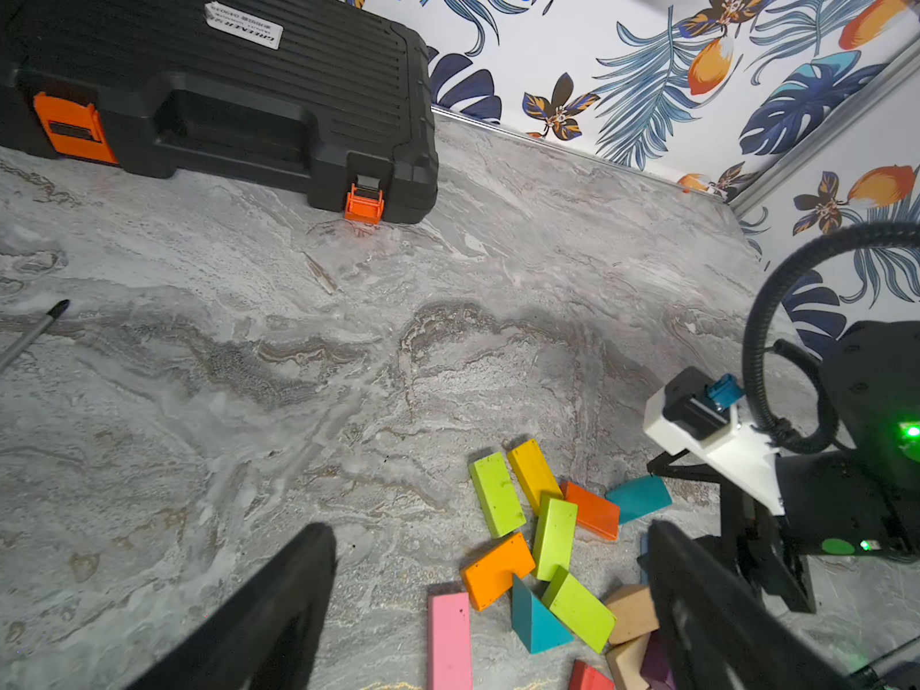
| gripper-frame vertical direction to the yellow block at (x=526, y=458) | down |
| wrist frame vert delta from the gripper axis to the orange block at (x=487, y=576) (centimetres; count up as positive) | -21.8 |
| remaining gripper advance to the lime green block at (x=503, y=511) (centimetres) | 17.1 |
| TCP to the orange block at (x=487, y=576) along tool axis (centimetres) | 12.8 |
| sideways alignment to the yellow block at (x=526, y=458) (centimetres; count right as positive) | 3.2 |
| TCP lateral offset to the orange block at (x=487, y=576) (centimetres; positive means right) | -0.4 |
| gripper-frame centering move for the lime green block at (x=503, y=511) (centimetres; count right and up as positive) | 0.9, -20.1 |
